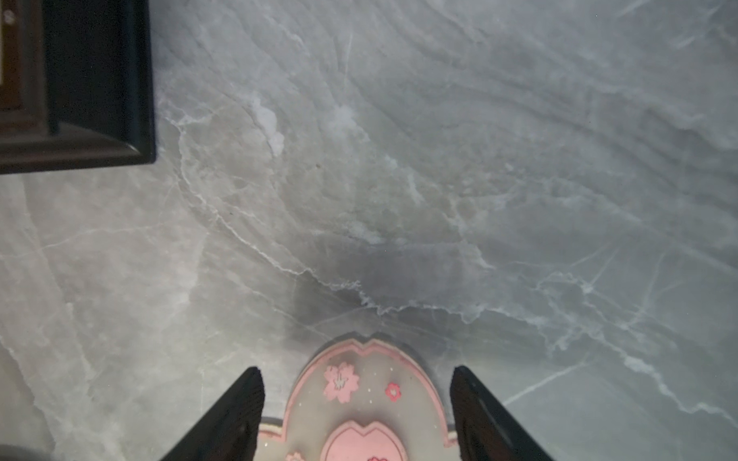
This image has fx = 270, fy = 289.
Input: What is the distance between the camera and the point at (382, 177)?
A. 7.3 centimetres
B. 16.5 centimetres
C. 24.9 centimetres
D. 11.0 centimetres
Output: D. 11.0 centimetres
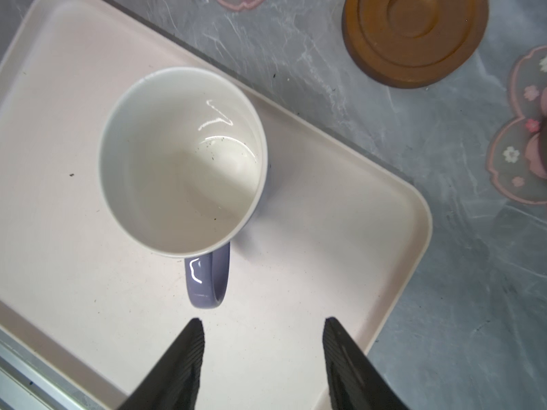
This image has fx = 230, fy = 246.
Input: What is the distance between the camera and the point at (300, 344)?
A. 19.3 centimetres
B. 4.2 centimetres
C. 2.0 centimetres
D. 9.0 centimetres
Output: A. 19.3 centimetres
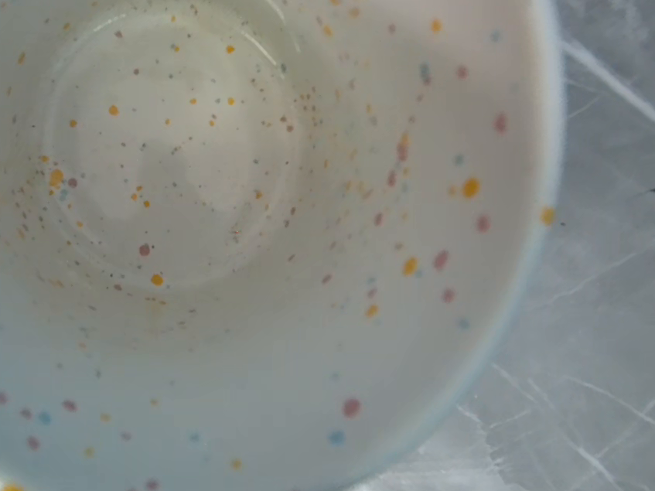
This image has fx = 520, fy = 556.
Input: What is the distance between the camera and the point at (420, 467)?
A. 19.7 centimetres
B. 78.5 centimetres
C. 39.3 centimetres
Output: A. 19.7 centimetres
